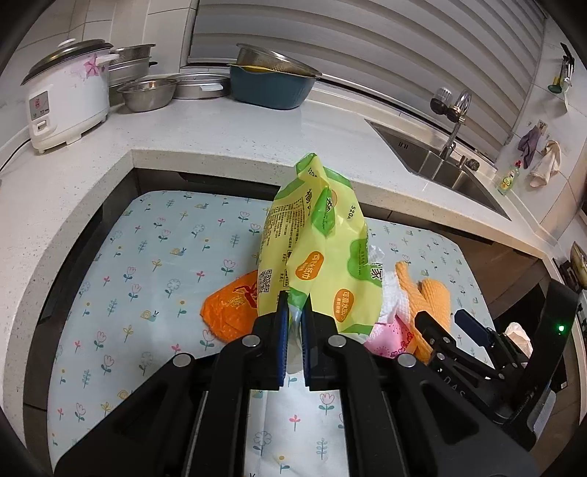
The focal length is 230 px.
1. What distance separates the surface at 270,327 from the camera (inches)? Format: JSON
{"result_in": 3.4}
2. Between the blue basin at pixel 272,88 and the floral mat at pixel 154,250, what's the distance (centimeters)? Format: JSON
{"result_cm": 48.8}
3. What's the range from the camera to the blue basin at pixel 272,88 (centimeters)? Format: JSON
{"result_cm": 49.8}
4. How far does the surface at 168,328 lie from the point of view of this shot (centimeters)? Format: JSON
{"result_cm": 20.1}
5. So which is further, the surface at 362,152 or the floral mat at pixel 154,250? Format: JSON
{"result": "surface at 362,152"}
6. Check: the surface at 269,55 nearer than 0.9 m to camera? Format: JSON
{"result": true}
